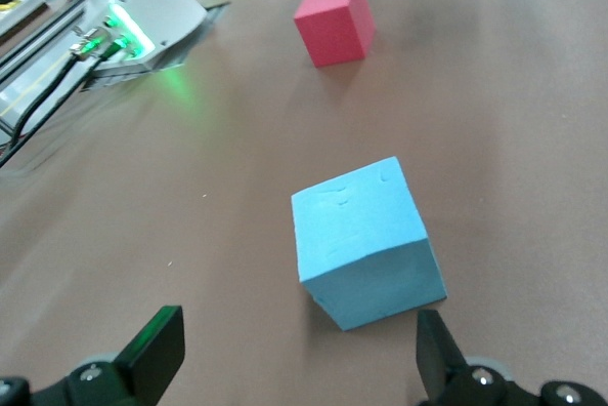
How far is the resting blue block seen at column 366, row 262 from my fingertips?
Answer: 4.0 cm
Is the red block seen at column 333, row 17 leftward or rightward of the gripper?
Answer: right
Vertical offset of the red block seen at column 333, row 17 w.r.t. gripper axis, gripper frame.
Answer: up 18.4 cm
Along the viewing direction, how far away is the red block seen at column 333, row 17?
Answer: 38.7 cm
